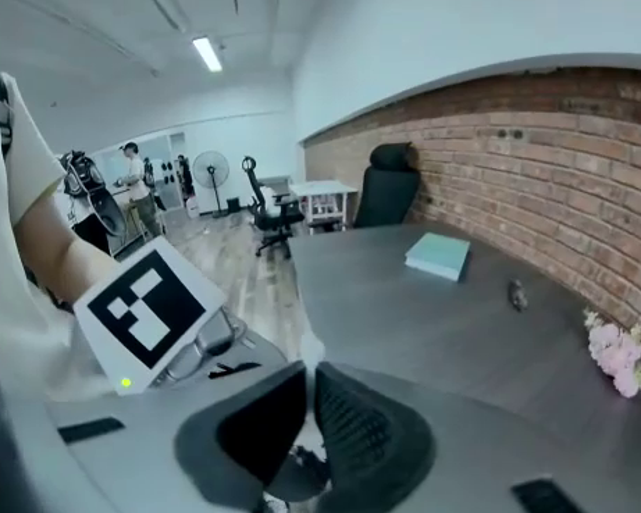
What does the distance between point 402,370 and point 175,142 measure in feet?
18.25

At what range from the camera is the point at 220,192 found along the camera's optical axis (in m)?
4.22

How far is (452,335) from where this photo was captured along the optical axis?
37.1 centimetres

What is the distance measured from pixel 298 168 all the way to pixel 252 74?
2.33m

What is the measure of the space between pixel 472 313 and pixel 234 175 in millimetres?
4740

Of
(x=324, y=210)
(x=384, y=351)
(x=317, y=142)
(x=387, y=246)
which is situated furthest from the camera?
(x=317, y=142)

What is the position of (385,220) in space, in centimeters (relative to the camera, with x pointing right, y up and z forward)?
(38.9, 21.5, 120.6)

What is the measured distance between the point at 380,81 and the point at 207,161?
405.1 centimetres

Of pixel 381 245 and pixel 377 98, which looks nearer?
pixel 381 245

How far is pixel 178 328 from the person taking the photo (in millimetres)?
106

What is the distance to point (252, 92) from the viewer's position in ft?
11.90

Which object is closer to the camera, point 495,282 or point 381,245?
point 495,282

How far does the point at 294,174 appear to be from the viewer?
172.68 inches

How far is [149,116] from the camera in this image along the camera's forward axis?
3.36m

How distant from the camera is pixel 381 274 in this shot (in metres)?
0.59

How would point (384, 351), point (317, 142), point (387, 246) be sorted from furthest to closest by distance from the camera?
1. point (317, 142)
2. point (387, 246)
3. point (384, 351)

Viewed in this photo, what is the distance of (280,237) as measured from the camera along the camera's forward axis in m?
2.45

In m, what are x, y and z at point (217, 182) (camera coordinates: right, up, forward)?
(-2.191, 1.582, 4.056)

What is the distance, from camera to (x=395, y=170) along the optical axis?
3.759 ft

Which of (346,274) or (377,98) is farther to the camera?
(377,98)

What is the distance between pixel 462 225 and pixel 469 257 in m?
0.31

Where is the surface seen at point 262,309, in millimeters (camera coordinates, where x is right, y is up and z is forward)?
(-464, -422, 1599)

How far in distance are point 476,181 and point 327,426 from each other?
40.54 inches
